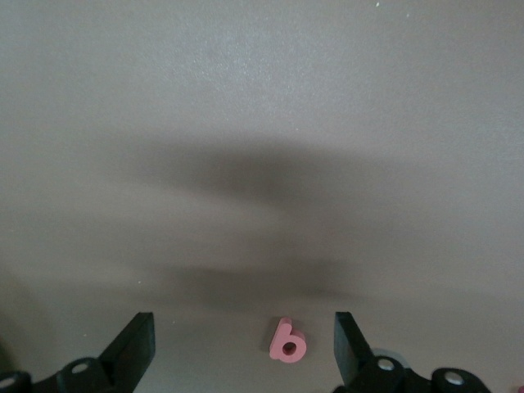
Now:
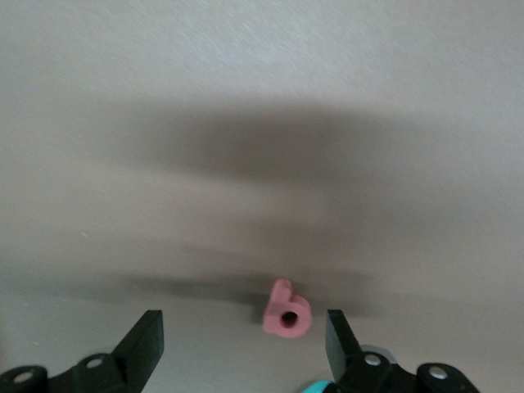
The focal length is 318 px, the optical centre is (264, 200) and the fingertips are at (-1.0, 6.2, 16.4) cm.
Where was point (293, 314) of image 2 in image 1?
[293, 344]
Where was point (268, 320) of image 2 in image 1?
[272, 349]
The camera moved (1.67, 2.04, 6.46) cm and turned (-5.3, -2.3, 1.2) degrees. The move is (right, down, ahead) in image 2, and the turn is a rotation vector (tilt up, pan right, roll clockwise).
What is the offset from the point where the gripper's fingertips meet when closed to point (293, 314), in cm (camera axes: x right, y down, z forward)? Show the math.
In image 1: (293, 344)
Lens distortion: small
With the camera's turn undone = (293, 344) rotated by (5.3, 2.3, -1.2) degrees = (307, 310)
Parallax in x = 307 - 293 = 14 px
Pixels from centre = 307 - 264 = 43 px
Depth = (focal length * move right - pixels from centre * move ahead) / parallax = (318 * 1.67 - 43 * 6.46) / 14 = (531.06 - 277.78) / 14 = 253.28 / 14 = 18.1 cm
Right of the camera = (x - centre x) * depth / focal length = (293 - 264) * 18.1 / 318 = 1.7 cm
Down from the camera = (y - centre y) * depth / focal length = (314 - 200) * 18.1 / 318 = 6.5 cm
Offset = (right, down, depth) - fingertips = (1.7, 6.5, 18.1) - (-1.0, 6.2, 16.4) = (2.7, 0.3, 1.7) cm
Between the fingers? no
